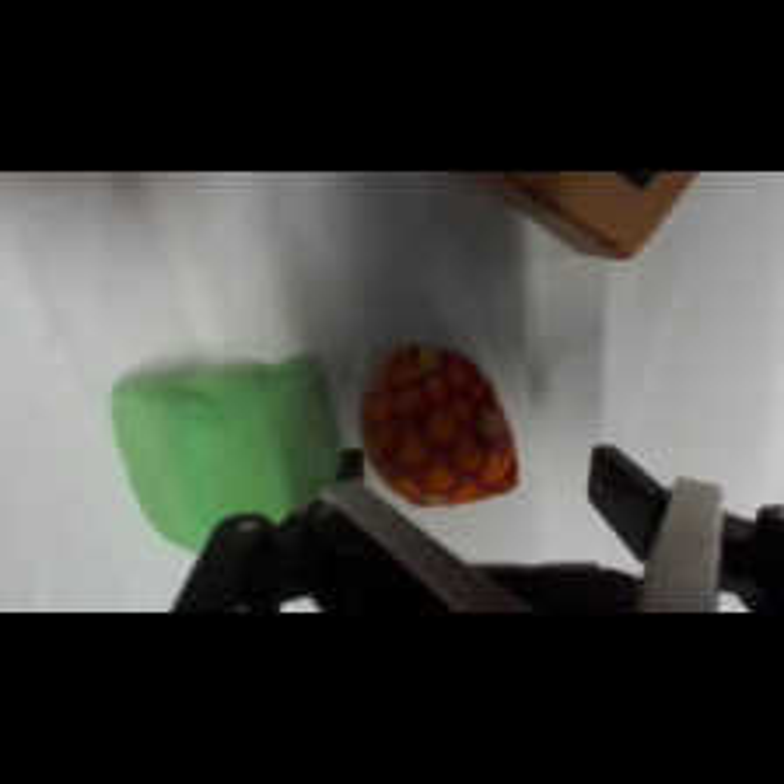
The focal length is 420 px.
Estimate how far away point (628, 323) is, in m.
0.20
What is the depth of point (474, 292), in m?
0.19
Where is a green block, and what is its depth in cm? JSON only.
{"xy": [218, 446], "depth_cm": 16.9}
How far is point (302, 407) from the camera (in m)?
0.19
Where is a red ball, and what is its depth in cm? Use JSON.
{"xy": [439, 425], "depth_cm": 16.6}
